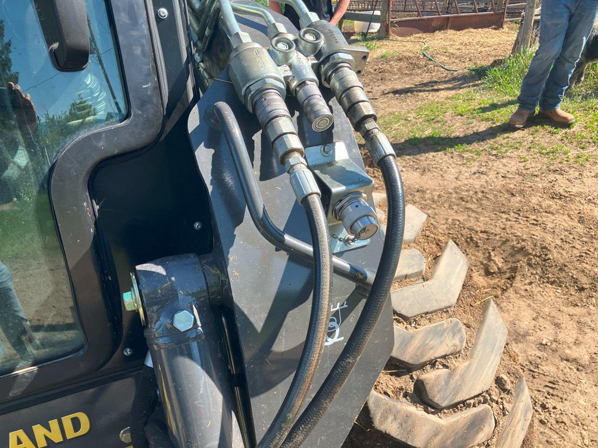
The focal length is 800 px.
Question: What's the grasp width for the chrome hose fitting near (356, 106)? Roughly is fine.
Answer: ~4 cm

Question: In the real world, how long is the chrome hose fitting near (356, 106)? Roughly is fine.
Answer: ~18 cm

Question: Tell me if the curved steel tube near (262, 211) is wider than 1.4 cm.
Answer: yep

